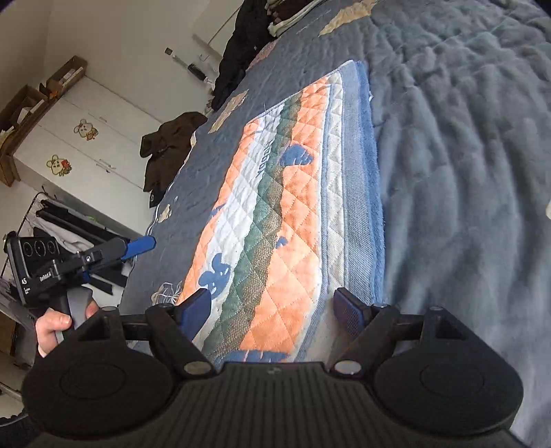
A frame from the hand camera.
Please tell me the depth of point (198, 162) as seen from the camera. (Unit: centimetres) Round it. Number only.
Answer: 70
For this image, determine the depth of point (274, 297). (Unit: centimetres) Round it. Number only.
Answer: 18
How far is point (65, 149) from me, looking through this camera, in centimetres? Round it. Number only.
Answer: 161
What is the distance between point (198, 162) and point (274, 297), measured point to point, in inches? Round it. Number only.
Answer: 24
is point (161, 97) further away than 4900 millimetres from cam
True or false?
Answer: False
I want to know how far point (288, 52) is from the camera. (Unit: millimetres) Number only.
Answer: 645
